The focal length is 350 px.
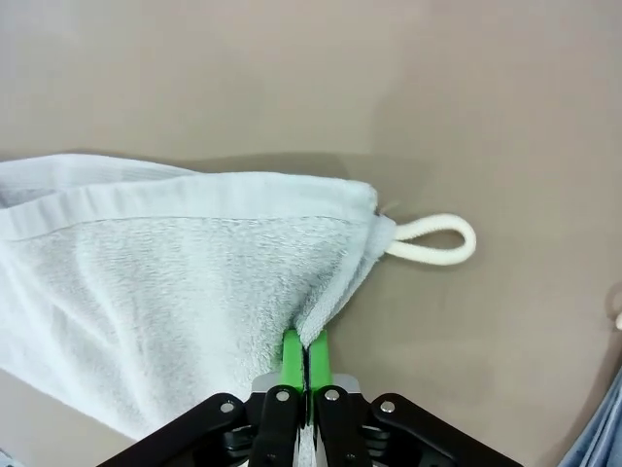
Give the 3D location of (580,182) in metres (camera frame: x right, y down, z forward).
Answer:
(0.116, -0.025, 0.120)

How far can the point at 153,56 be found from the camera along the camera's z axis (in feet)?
0.430

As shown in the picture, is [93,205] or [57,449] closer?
[93,205]

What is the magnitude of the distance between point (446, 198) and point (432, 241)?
0.73 inches

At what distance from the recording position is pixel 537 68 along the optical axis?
0.110 metres

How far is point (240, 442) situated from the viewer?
92 mm

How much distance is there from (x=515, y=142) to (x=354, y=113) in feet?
0.218

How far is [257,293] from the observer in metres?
0.141

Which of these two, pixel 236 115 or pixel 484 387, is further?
pixel 484 387

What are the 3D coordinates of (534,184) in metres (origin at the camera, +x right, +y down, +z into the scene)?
(0.091, -0.023, 0.125)

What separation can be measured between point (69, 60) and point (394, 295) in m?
0.201

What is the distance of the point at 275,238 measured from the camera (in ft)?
0.443

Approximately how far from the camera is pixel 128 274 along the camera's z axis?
5.83 inches

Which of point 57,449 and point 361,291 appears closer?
point 361,291

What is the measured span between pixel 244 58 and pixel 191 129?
37mm

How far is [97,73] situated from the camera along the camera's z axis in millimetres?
136

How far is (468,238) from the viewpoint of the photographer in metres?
0.132

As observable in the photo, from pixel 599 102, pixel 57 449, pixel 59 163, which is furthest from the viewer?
pixel 57 449

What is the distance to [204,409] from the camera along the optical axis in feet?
0.307

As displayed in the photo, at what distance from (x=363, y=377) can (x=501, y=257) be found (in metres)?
0.085

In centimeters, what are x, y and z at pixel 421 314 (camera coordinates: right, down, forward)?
(4.8, 3.2, 14.8)

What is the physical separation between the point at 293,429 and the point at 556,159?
0.462ft

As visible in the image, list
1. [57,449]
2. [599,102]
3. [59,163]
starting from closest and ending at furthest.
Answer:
[599,102], [59,163], [57,449]
